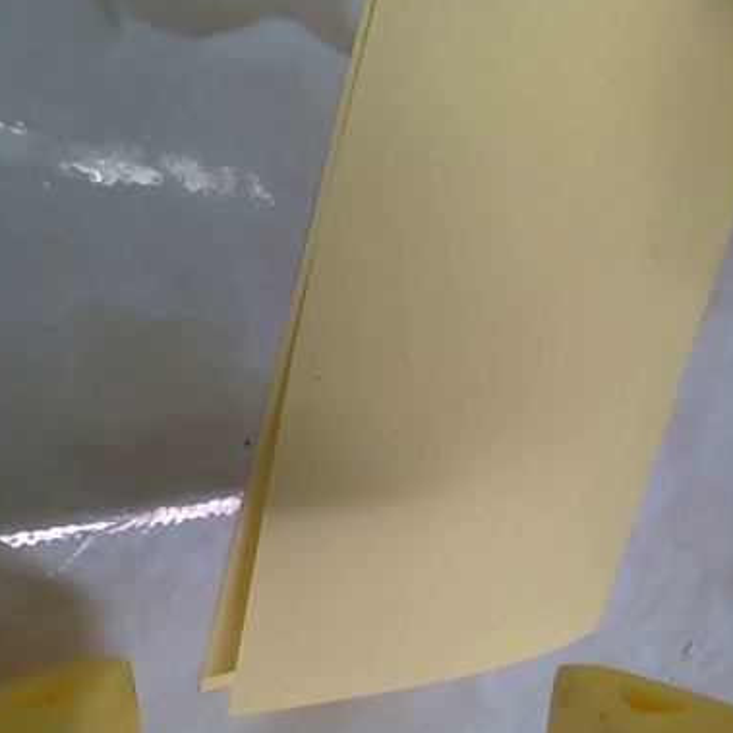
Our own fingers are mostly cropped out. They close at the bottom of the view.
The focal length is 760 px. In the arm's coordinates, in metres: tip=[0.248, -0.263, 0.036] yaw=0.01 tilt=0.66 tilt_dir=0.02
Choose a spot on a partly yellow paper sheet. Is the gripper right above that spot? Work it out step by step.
Partly yellow paper sheet: pixel (559, 105)
Going straight down, the gripper lands at: (250, 604)
Gap right in the picture ≈ 0.056 m
Gap up in the picture ≈ 0.065 m
Picture right, in the arm's axes = (cos(yaw), sin(yaw)) = (cos(0.01), sin(0.01)) = (1.000, 0.010)
Picture up, in the arm's axes = (-sin(yaw), cos(yaw)) = (-0.010, 1.000)
Move = gap right * picture right + gap up * picture up = 0.056 * (1.000, 0.010) + 0.065 * (-0.010, 1.000) = (0.055, 0.066) m
Target = tip + move = (0.248, -0.263) + (0.055, 0.066) = (0.303, -0.197) m
Length of the move = sqrt(0.055^2 + 0.066^2) = 0.086 m
Lined up (within 0.02 m)? 0.086 >= 0.02, so no
